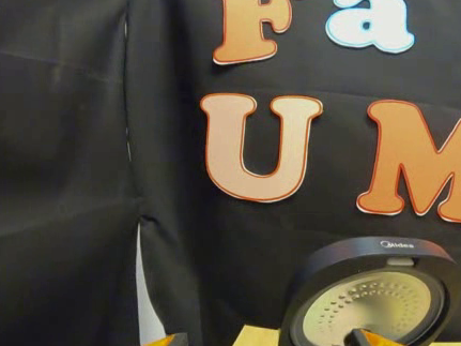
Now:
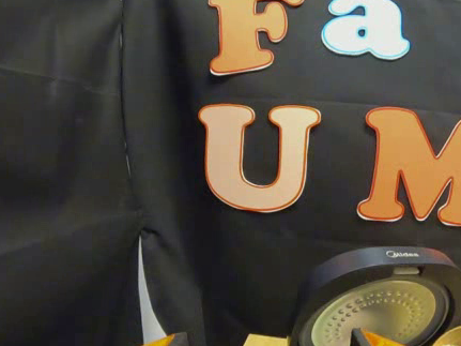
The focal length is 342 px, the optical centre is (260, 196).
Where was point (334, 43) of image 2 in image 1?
[338, 35]
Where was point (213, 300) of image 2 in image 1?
[210, 290]
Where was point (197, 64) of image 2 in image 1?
[201, 53]
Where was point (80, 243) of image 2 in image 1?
[78, 229]
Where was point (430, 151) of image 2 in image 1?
[432, 146]
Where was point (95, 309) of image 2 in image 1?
[91, 295]
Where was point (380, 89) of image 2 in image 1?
[383, 82]
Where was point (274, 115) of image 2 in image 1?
[276, 105]
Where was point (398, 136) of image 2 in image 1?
[400, 129]
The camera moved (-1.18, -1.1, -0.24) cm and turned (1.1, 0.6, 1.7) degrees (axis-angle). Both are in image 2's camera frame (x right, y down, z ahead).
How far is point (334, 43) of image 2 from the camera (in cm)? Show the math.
In image 1: (338, 35)
Lens distortion: too large to triangulate
Estimated depth ≈ 79.0 cm
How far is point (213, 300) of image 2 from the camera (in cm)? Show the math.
In image 1: (210, 290)
Lens distortion: too large to triangulate
Estimated depth ≈ 102.5 cm
